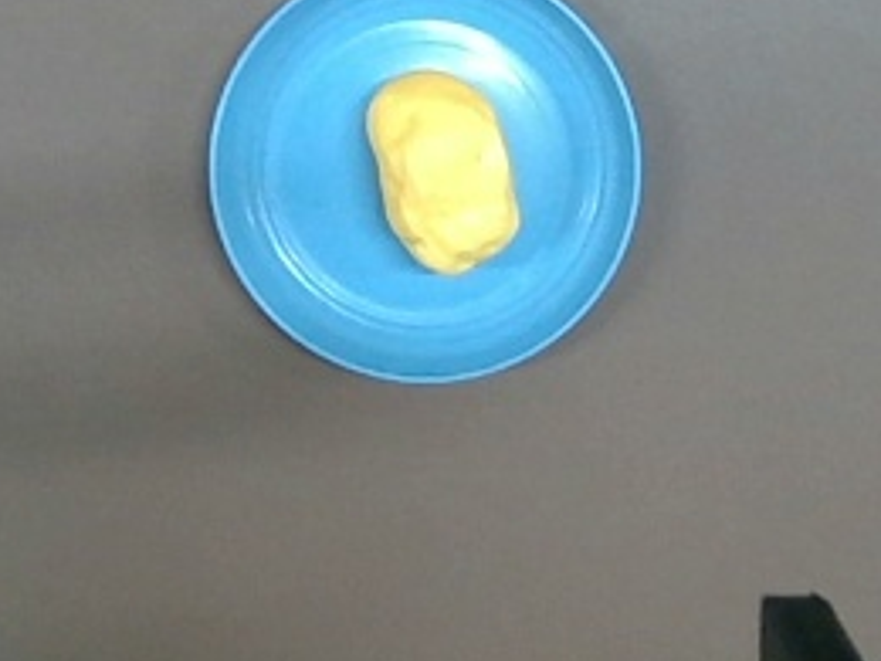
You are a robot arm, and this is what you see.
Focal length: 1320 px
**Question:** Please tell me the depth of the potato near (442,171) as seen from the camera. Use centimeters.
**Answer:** 57.3 cm.

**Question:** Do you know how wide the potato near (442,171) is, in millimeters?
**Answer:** 59 mm.

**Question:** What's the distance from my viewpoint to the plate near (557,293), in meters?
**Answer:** 0.620 m.

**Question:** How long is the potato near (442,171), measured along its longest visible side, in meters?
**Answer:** 0.090 m.

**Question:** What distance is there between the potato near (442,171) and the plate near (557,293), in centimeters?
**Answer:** 9.2 cm.

